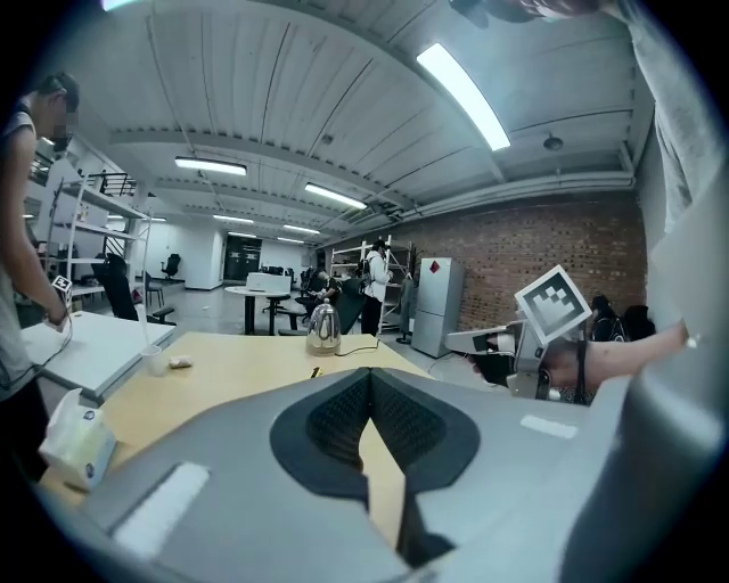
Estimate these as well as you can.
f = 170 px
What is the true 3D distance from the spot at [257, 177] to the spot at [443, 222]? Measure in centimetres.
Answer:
About 368.8cm apart.
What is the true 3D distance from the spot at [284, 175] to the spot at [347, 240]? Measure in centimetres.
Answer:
About 263.0cm apart.
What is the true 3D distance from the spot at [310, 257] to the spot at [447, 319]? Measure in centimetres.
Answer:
About 441.6cm apart.
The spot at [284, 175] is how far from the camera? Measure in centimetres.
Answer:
Estimated at 272.8cm.
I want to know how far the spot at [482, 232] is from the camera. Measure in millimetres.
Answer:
The camera is 2419mm from the spot at [482, 232].
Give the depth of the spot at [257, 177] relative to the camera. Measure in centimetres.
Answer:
That's 269.7cm.
